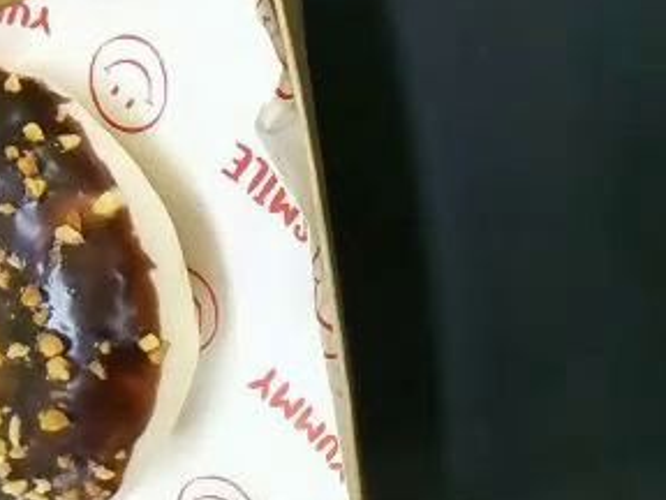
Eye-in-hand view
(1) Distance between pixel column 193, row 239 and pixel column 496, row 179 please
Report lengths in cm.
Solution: 5.8 cm
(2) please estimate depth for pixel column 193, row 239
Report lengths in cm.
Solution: 14.5 cm
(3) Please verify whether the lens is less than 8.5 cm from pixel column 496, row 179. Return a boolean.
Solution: false
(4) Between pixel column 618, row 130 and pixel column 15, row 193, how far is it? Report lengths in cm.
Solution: 10.7 cm
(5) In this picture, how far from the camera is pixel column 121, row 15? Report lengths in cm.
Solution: 14.0 cm
